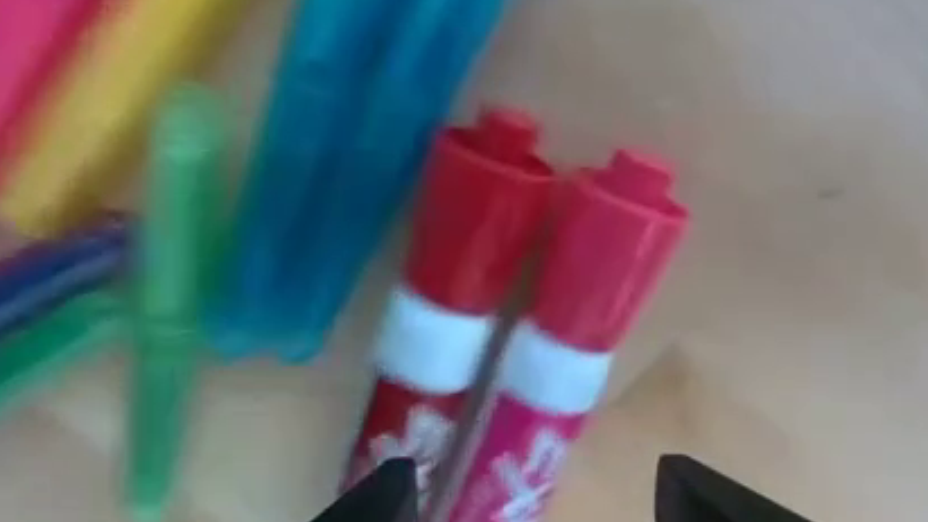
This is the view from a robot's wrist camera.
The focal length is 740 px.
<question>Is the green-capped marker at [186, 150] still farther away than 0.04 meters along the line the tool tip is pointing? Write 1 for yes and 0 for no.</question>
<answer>0</answer>
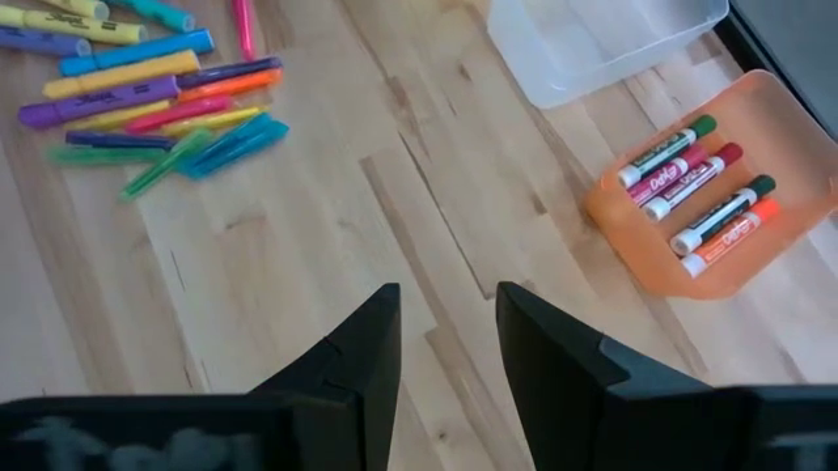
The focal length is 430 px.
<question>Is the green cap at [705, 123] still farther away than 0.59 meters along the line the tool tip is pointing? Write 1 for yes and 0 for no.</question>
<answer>0</answer>
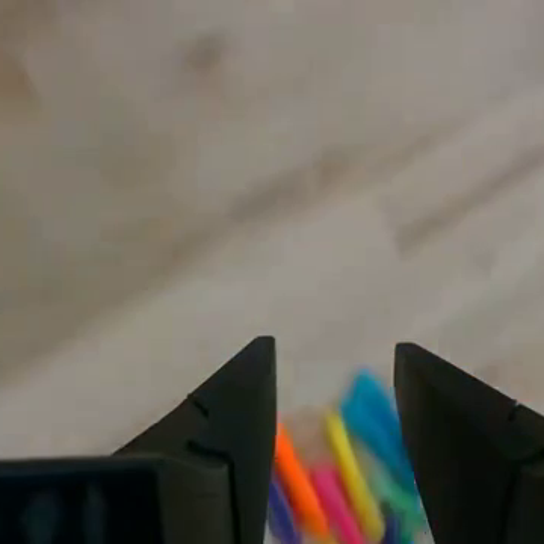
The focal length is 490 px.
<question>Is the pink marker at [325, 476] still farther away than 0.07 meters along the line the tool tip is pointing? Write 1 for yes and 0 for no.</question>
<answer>1</answer>
